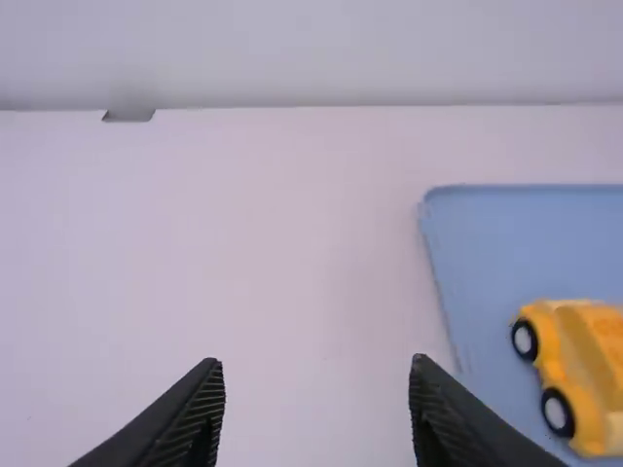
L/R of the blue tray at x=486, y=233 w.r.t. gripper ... Right
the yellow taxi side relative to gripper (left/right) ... Right
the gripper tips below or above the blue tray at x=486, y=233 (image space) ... Below
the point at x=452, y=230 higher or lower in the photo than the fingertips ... Higher
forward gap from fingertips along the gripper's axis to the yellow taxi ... 10 centimetres
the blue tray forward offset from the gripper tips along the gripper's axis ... 25 centimetres
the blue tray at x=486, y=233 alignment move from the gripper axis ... Right 16 centimetres / down 8 centimetres
